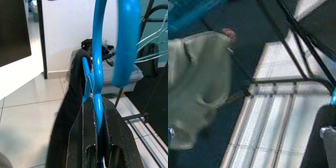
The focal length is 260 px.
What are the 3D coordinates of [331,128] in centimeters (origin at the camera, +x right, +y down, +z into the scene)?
(3.4, 1.9, 11.2)

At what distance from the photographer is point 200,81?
0.584 metres

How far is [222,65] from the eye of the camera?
613mm

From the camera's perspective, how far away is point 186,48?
1.804 ft

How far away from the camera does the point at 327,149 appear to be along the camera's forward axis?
0.361 ft

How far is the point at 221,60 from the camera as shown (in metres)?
0.610

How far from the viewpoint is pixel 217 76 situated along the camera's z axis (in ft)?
2.009

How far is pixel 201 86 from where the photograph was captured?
23.25 inches

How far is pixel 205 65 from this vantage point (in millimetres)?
584

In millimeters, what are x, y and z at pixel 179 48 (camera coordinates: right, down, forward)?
(-154, -75, 543)

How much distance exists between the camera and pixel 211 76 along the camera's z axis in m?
0.600
